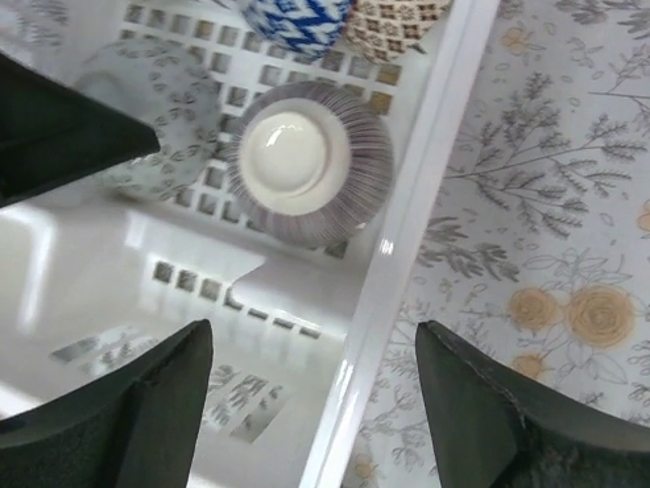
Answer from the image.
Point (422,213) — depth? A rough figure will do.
21 cm
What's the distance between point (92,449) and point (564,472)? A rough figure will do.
6 cm
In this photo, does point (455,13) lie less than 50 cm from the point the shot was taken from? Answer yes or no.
yes
